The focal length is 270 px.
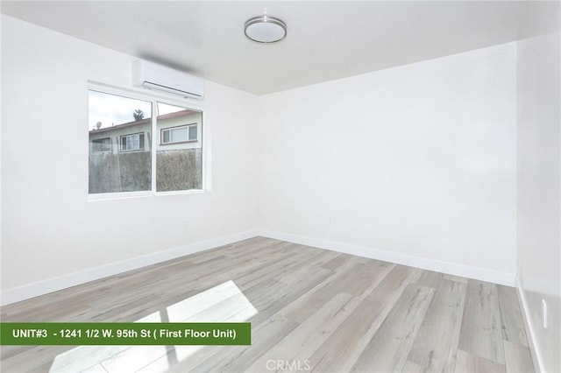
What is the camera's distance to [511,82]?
109 inches

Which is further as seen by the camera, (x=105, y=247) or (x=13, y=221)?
(x=105, y=247)

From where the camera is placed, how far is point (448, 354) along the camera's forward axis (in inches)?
69.5

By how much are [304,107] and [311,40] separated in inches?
62.3

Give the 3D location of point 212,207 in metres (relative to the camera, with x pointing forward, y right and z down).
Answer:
(4.16, -1.04, 0.33)

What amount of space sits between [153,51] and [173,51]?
225 mm

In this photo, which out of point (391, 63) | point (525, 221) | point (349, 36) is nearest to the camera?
point (525, 221)

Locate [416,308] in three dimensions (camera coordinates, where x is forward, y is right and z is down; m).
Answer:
(2.34, 1.17, 1.05)

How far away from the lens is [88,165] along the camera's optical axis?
2936 millimetres

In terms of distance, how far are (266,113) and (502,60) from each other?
3.20 m

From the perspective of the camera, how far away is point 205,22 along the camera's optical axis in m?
2.46

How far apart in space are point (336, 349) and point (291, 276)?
128 centimetres

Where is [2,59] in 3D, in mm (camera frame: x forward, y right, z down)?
(2314, -2359, -1074)

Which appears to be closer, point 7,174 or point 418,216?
point 7,174

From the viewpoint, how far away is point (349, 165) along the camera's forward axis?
3900 millimetres

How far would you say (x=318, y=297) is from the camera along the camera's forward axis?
2.53m

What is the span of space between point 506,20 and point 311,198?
9.60ft

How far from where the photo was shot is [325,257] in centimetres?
371

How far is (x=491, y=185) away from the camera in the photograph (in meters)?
2.88

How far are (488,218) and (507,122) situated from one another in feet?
3.33

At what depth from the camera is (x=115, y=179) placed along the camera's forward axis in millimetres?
3195

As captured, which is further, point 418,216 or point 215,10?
point 418,216

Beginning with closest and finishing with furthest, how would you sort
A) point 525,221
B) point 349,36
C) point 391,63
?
point 525,221 → point 349,36 → point 391,63
